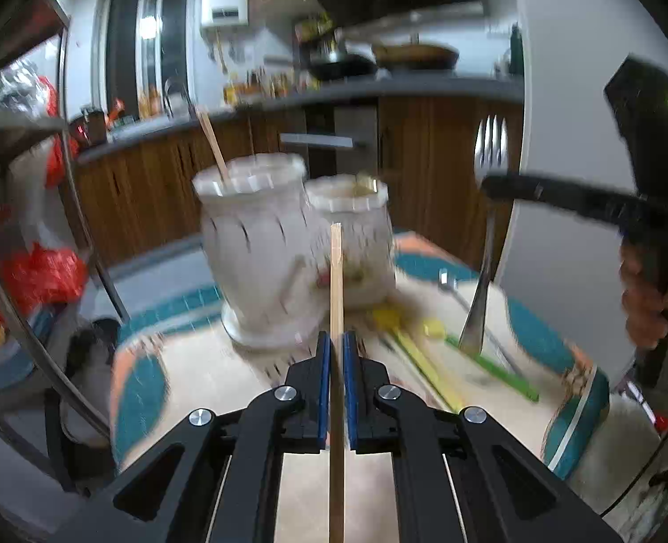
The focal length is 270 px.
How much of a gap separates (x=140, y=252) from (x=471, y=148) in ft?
5.420

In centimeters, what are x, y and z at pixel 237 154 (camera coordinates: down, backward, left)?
(-68.8, -143.0, 56.2)

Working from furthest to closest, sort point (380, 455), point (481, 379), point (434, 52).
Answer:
1. point (434, 52)
2. point (481, 379)
3. point (380, 455)

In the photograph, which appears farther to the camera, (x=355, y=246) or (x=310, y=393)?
(x=355, y=246)

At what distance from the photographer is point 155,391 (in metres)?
0.189

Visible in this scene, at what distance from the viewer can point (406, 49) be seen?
636mm

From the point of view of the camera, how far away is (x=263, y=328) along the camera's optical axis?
0.223m

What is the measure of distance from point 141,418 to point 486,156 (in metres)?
0.333

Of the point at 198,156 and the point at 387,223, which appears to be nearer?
the point at 387,223

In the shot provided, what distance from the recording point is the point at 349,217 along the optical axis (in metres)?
0.217

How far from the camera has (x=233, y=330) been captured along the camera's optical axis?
230 millimetres

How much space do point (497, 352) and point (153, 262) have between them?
1.708 meters

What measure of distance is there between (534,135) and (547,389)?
32.4 cm

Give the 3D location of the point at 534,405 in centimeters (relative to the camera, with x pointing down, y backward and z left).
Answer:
(11.0, -16.0, -16.6)

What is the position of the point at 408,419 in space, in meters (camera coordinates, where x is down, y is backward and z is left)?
(0.041, -0.066, -0.021)

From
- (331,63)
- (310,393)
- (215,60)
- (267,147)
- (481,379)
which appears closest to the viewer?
(310,393)

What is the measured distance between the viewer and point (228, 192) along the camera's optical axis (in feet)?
0.509

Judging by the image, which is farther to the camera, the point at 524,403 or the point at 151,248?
the point at 151,248

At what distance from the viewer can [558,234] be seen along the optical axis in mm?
288

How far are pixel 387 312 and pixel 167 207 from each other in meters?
1.497

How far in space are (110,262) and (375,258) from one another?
5.457ft

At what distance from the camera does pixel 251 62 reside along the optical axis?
1.568 meters

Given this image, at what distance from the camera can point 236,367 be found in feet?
0.723
